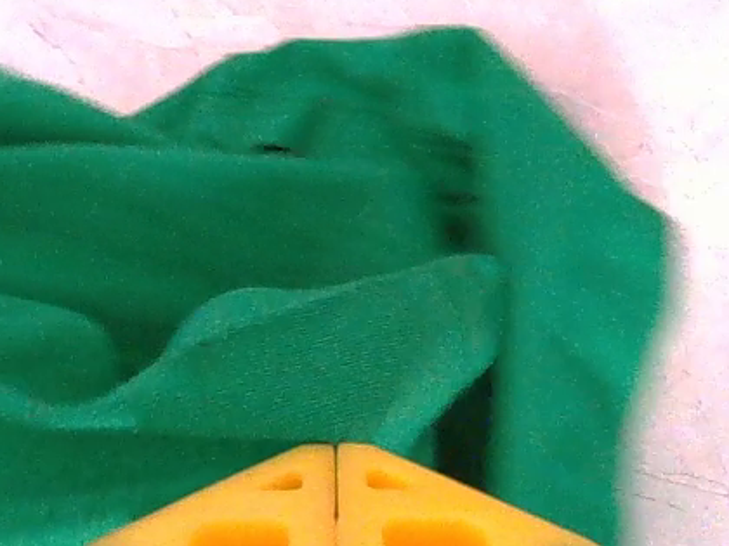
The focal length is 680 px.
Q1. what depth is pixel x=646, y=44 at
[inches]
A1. 7.2 inches

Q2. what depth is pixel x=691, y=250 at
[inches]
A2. 7.0 inches

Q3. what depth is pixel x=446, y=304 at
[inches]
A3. 5.6 inches

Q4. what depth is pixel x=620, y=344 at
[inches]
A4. 7.0 inches

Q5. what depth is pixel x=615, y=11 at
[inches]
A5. 7.4 inches

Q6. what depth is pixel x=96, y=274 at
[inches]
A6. 6.1 inches

